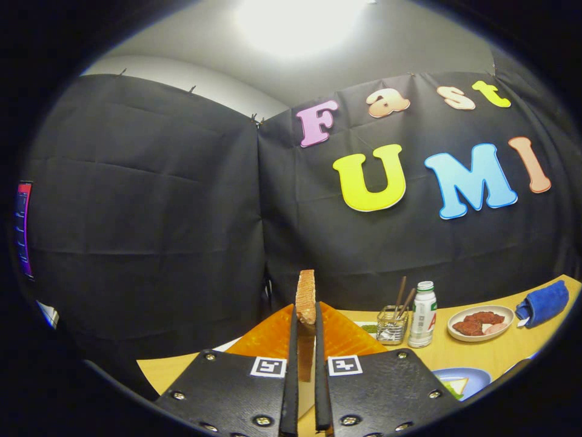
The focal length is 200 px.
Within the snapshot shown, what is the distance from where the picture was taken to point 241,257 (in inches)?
34.59

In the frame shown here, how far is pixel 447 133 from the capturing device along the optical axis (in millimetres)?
537

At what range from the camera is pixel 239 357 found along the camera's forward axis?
0.205 ft

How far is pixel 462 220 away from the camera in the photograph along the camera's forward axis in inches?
19.39

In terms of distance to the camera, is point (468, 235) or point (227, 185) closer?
point (468, 235)

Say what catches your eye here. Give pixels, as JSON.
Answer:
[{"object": "wooden table", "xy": [469, 359]}, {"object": "bread slice", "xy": [305, 298]}, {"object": "ceiling light", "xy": [299, 25]}]

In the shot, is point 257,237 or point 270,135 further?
point 270,135

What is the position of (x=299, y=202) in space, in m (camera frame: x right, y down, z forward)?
(0.038, -0.087, 0.923)

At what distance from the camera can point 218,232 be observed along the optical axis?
822 mm

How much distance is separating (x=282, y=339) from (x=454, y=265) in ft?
2.323

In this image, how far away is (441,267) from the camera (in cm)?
51.7

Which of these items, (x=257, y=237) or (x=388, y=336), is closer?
(x=388, y=336)

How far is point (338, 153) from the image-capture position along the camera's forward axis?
0.871 metres

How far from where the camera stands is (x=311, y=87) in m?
1.665

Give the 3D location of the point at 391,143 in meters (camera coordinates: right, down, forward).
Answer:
(0.435, -0.383, 0.719)

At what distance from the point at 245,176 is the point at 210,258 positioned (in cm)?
51.4

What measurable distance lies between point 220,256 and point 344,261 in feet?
1.724

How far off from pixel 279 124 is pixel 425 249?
1.116m
